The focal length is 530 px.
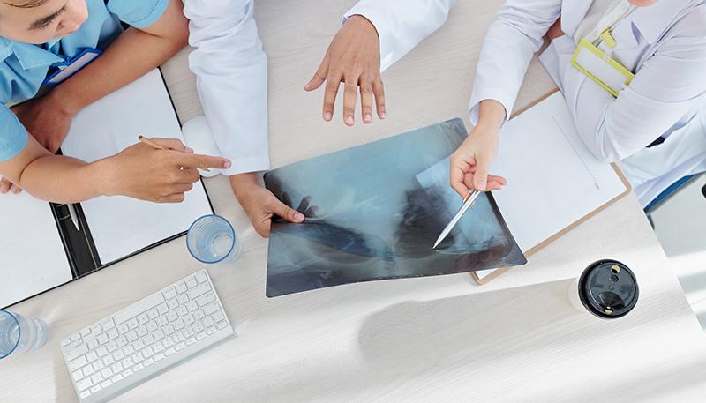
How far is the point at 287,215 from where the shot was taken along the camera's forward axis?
34.5 inches

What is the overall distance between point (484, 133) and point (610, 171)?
224 mm

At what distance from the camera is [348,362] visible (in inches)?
33.6

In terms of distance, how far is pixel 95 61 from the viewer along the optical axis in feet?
3.27

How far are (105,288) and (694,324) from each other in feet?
3.11

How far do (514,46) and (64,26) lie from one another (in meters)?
0.72

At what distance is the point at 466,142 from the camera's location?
864mm

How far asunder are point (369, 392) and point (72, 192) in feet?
1.92

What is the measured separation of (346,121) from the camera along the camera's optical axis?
841mm

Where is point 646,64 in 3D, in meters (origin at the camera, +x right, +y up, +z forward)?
(0.46, 0.21, 0.83)

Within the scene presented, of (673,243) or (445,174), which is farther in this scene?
(673,243)

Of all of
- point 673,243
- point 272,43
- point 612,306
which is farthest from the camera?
point 673,243

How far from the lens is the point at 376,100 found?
2.91 ft

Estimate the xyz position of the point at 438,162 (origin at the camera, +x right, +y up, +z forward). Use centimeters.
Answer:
(14, 6, 89)

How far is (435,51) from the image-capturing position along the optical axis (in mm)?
971

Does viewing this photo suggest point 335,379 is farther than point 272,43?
No

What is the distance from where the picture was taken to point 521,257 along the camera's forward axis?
2.64 feet

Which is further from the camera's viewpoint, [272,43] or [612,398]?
[272,43]

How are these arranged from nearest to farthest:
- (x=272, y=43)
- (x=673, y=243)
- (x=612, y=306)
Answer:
(x=612, y=306)
(x=272, y=43)
(x=673, y=243)

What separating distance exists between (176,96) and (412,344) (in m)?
0.61

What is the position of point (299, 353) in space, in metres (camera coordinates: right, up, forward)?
(-0.09, -0.25, 0.86)

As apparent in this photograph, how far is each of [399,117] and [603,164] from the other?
0.35 metres

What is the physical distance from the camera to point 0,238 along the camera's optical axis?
3.05 ft
